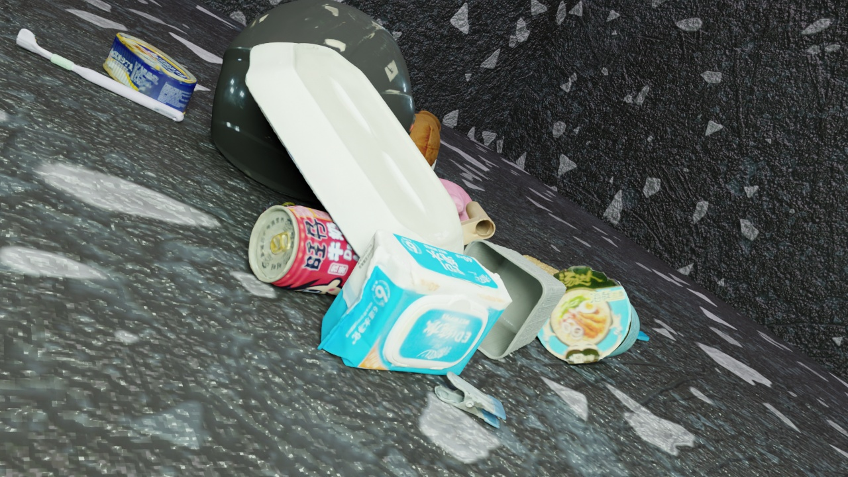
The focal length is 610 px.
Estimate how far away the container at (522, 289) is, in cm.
62.6
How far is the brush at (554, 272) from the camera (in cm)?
93.2
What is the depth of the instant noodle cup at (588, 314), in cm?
72.3
